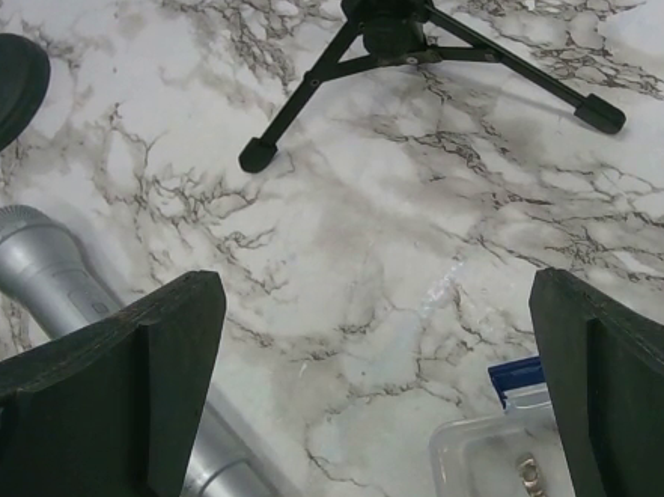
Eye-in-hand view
Prompt: Would packing the silver microphone away shrink the tally of items right of the gripper in the camera's view?
Response: No

Prompt: Which side border of the image, left or right, has more space between it and the silver microphone?
Response: Right

